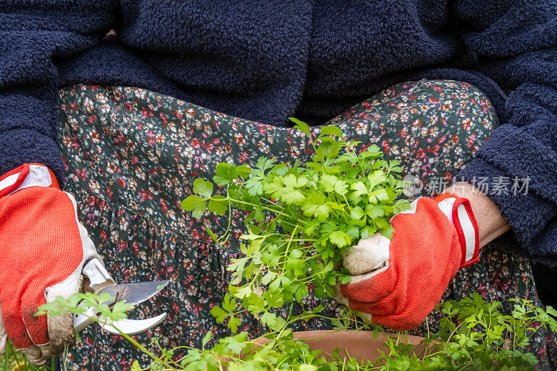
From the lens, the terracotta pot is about 75.7 cm away.
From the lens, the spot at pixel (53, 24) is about 87.2 cm away.
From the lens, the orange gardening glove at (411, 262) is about 66.9 cm away.
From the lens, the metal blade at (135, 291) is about 67.7 cm away.
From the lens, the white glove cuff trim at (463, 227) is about 73.3 cm away.
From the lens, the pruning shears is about 67.1 cm away.
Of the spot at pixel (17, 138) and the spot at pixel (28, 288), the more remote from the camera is the spot at pixel (17, 138).
